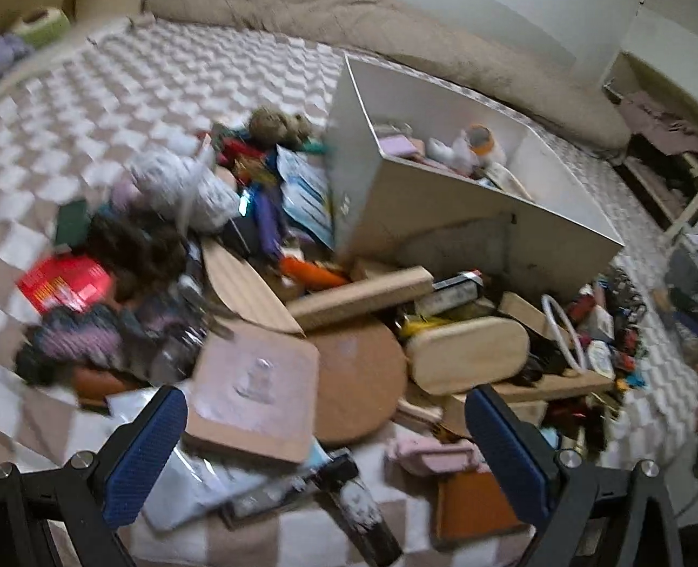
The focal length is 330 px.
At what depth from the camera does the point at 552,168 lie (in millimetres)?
388

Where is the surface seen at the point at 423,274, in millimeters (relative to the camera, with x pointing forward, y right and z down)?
(218, 50, -6)

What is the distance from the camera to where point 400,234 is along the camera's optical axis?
239 mm

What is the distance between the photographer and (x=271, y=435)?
5.44 inches

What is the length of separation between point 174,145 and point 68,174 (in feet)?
0.385

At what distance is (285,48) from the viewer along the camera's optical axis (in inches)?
25.84

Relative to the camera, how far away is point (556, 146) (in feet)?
2.985

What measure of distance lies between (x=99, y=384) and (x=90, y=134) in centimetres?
31.2

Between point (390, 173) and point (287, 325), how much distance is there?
111 mm

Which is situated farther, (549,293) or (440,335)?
(549,293)

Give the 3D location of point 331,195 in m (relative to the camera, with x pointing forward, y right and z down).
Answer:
(0.311, -0.016, -0.084)

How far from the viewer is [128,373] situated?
0.461 feet

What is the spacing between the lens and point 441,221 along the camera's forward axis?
0.230m

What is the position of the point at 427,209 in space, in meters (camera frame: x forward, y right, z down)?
(0.222, 0.054, -0.051)

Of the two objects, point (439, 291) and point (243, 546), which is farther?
point (439, 291)

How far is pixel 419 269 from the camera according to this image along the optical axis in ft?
0.728

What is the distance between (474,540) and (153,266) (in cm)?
27.9

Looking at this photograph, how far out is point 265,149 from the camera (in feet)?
1.041

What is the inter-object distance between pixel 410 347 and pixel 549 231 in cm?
16.4

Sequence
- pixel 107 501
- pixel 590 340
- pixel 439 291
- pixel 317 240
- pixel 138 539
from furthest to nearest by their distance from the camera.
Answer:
1. pixel 590 340
2. pixel 317 240
3. pixel 439 291
4. pixel 138 539
5. pixel 107 501

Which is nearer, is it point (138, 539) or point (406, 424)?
point (138, 539)

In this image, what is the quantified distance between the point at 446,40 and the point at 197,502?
121.6cm

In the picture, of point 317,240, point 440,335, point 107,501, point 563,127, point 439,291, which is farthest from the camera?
point 563,127
